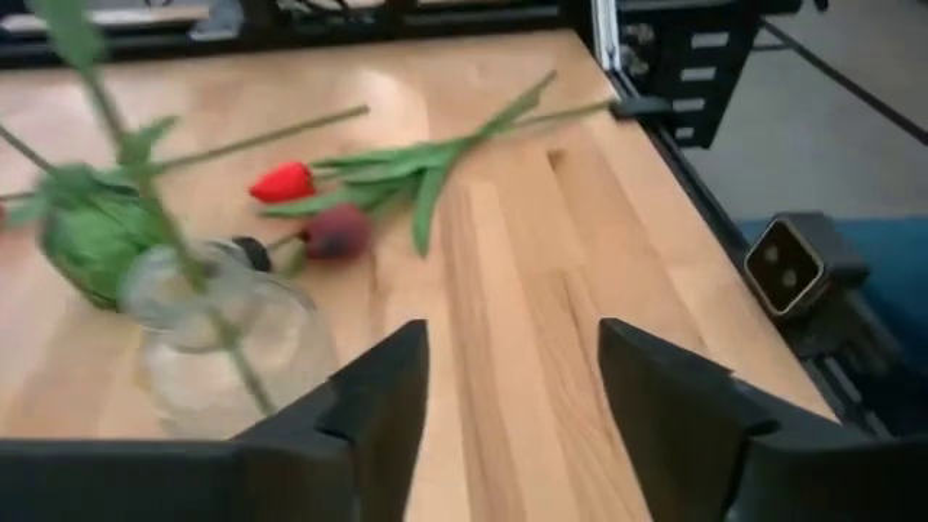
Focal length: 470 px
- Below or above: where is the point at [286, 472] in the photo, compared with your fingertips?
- The point at [286, 472] appears below the fingertips in the photo.
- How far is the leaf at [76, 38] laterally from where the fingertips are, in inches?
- 5.7 inches to the left, approximately.
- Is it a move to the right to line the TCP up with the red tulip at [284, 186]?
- no
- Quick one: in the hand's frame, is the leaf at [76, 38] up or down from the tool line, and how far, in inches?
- Move the gripper 2.9 inches up.
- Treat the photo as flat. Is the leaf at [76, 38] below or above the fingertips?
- In the photo, the leaf at [76, 38] is above the fingertips.
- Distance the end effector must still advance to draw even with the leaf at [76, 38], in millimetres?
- 80 millimetres forward.
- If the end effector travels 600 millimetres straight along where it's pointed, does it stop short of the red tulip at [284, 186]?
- no
